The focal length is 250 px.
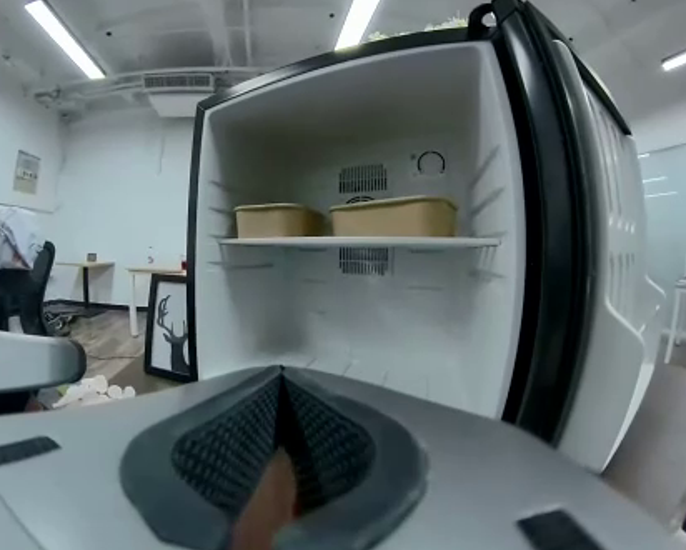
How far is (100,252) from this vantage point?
8.275 feet

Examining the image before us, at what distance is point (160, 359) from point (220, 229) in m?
0.296

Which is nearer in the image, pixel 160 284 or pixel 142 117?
pixel 160 284

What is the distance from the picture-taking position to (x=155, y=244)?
2.791 meters

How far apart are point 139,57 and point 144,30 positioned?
0.476 m

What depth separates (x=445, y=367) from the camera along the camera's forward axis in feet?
1.344

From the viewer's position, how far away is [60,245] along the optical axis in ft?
7.349

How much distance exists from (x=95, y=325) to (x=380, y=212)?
3448 millimetres

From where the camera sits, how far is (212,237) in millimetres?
331

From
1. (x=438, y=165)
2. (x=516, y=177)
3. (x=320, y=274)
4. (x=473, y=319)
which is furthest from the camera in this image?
(x=320, y=274)

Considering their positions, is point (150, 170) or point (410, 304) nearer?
point (410, 304)

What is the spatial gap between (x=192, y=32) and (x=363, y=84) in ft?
10.746

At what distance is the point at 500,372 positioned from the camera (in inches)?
8.96

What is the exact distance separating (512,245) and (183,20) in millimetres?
3423

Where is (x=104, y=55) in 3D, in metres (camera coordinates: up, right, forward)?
(2.663, -2.768, 1.481)

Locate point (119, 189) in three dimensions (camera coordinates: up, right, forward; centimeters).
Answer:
(116.6, -309.8, 252.0)

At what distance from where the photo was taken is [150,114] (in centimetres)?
252.4

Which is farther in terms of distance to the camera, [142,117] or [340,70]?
[142,117]

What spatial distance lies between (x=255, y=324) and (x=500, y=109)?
463mm

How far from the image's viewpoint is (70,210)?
7.386 feet

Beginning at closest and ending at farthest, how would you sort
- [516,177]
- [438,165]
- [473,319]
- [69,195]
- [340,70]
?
[516,177], [340,70], [473,319], [438,165], [69,195]

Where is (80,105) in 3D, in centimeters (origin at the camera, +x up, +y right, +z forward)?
(248.7, -378.1, 194.3)

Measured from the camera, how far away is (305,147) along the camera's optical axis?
412 mm
